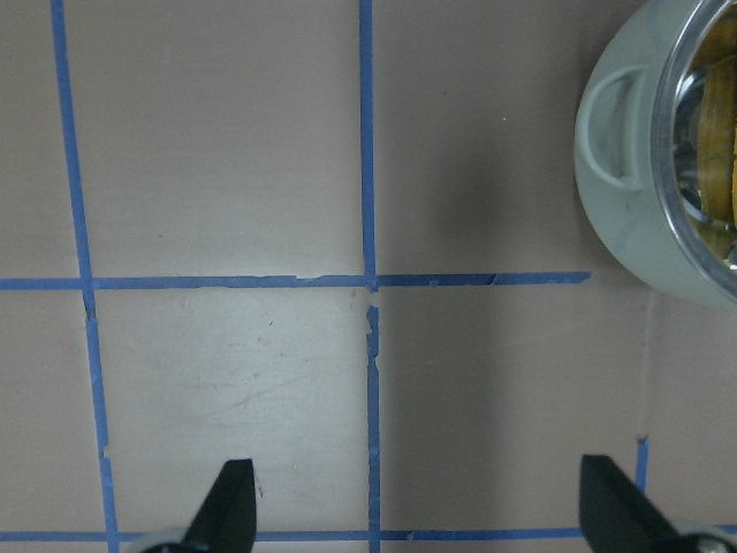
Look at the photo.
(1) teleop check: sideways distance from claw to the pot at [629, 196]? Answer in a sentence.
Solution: The horizontal offset in the image from the tool tip to the pot at [629, 196] is 14.6 cm right.
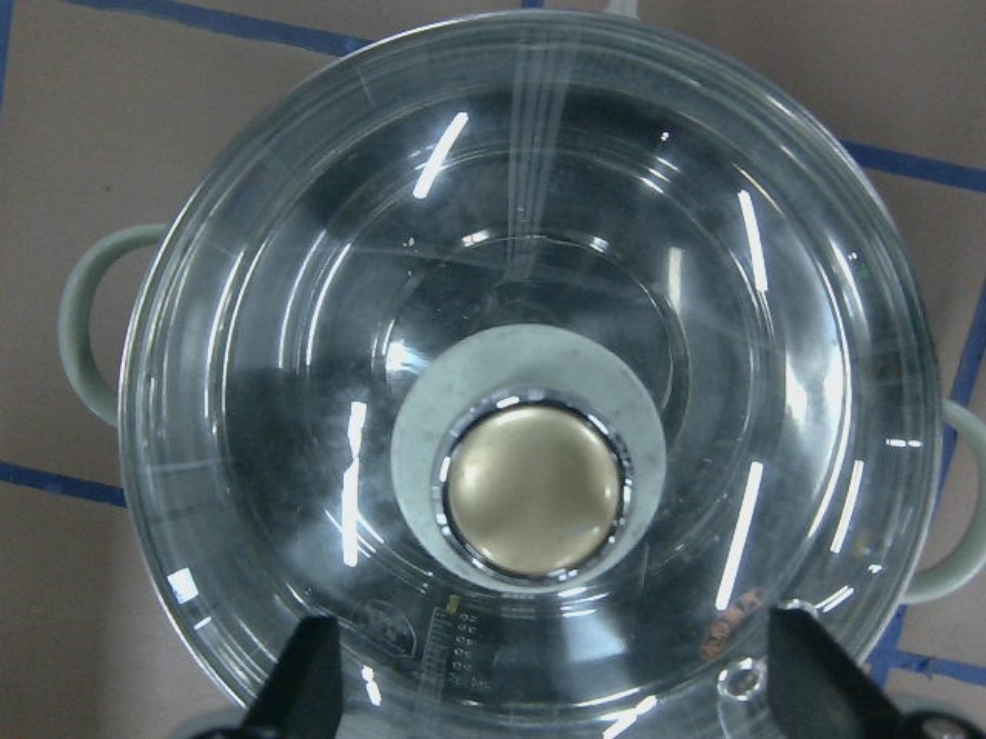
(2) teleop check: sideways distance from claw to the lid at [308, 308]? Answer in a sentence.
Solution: The horizontal offset in the image from the tool tip to the lid at [308, 308] is 7.5 cm left.
